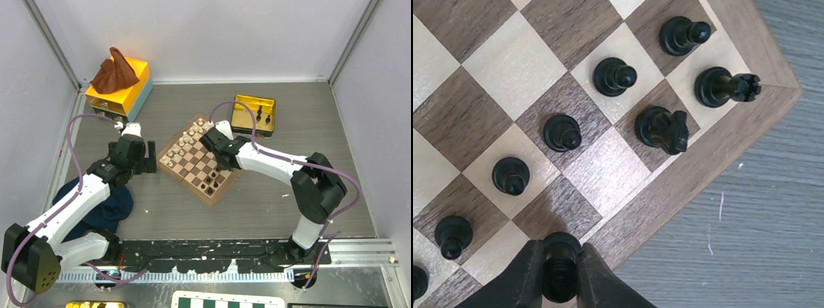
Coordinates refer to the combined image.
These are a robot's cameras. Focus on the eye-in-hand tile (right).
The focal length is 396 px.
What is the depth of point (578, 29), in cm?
15.8
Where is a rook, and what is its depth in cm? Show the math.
Location: (723, 86)
Edge pixels: (693, 87), (760, 87)
Size in pixels = 760 - 693 = 67 px
Real size ≈ 2.8 cm
Depth = focal length · real size / size in pixels = 396 · 2.8 / 67 = 16.5 cm
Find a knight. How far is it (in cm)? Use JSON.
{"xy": [665, 128], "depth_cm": 15.8}
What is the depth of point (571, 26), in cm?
15.7
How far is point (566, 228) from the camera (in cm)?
18.2
